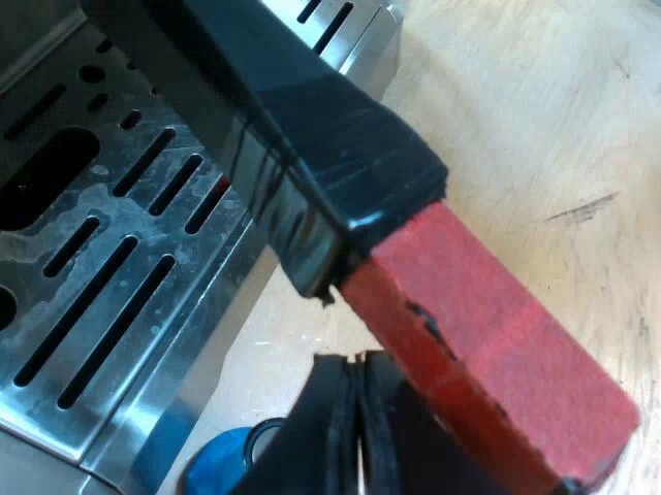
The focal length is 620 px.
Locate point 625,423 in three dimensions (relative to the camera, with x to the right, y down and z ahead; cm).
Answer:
(4.3, 2.4, 9.4)

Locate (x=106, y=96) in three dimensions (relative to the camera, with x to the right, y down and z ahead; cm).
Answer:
(-9.8, -7.1, 26.6)

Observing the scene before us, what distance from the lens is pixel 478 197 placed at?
380 millimetres

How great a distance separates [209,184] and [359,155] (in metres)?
0.164

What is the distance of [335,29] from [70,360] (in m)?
0.216

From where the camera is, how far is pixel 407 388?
3.90 inches

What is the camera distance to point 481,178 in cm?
38.9

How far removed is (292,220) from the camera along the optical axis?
0.109 m

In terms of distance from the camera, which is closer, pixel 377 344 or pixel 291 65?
pixel 291 65

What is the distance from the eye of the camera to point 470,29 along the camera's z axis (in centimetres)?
46.6

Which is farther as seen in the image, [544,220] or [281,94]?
[544,220]

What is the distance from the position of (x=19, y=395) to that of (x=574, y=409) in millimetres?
171

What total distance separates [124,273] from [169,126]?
0.242ft

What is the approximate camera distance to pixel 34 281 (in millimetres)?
217

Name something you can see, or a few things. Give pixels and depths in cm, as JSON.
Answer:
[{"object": "blue tamper", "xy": [222, 469], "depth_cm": 23.6}]

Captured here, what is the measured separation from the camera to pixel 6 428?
0.192 m

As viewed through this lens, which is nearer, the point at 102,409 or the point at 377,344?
the point at 102,409

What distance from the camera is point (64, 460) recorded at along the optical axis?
193 millimetres
